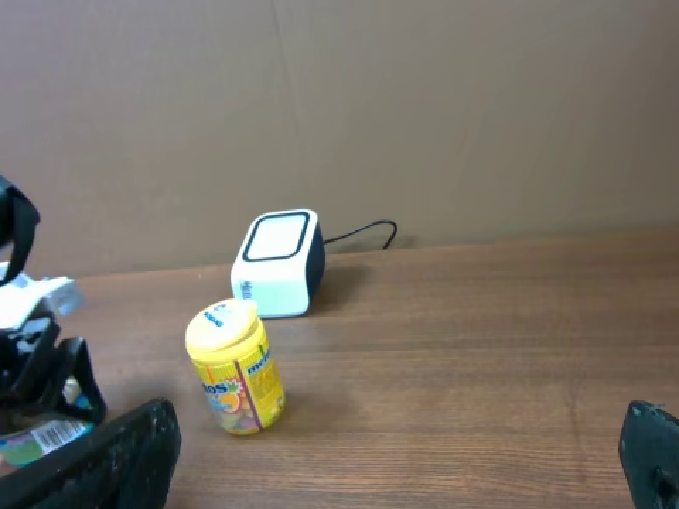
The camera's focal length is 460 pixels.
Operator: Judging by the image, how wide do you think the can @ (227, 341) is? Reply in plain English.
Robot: The can @ (227, 341) is roughly 53 mm across.
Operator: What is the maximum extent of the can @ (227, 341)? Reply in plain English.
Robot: Judging from the image, the can @ (227, 341) is about 103 mm long.
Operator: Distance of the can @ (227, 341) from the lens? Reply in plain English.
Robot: The camera depth at the can @ (227, 341) is 326 mm.
